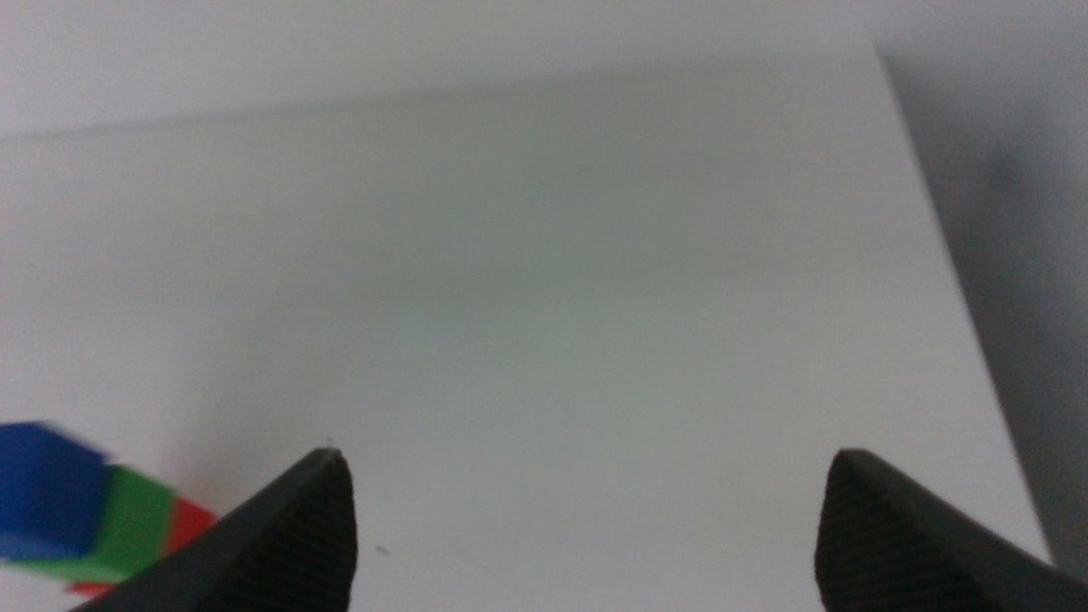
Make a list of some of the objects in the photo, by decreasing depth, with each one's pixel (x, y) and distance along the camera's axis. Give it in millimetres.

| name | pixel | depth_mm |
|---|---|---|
| green block | [135, 526] | 388 |
| blue block | [53, 487] | 346 |

